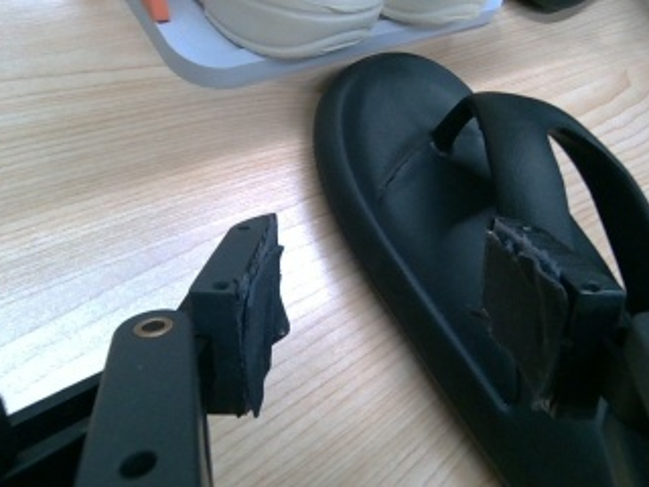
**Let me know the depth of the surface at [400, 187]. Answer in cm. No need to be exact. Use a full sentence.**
The z-distance from the camera to the surface at [400, 187] is 19 cm.

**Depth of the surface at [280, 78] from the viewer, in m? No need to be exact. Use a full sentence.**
Measured from the camera, the surface at [280, 78] is 0.22 m away.

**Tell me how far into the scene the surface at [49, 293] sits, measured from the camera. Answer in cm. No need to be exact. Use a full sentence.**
From the lens, the surface at [49, 293] is about 15 cm away.

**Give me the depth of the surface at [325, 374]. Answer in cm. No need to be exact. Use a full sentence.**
The estimated depth of the surface at [325, 374] from the camera is 16 cm.

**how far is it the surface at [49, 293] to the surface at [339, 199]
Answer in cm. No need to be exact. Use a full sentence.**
The estimated distance from the surface at [339, 199] to the surface at [49, 293] is 11 cm.

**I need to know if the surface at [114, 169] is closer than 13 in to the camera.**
yes

